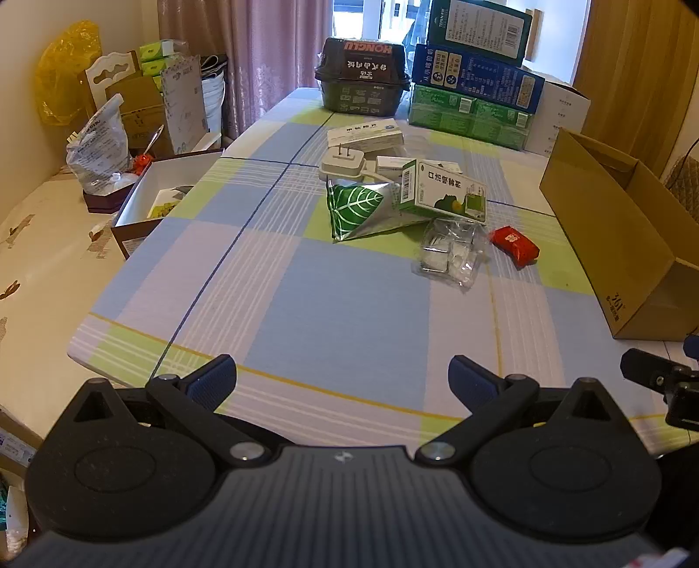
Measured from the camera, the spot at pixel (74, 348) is 9in away.
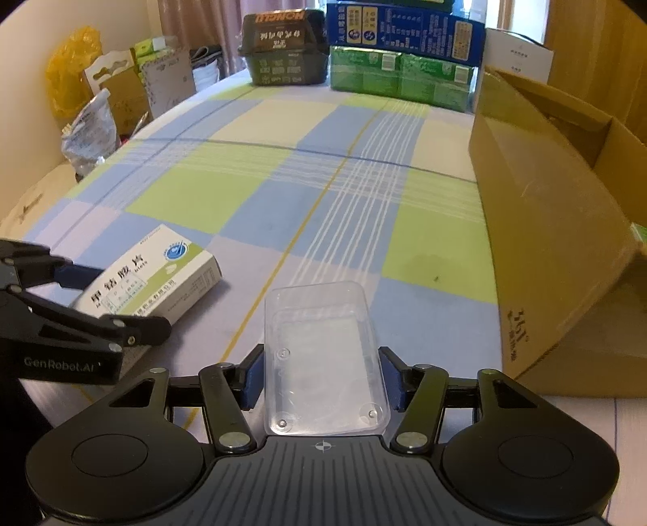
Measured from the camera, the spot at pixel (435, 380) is 3in away.
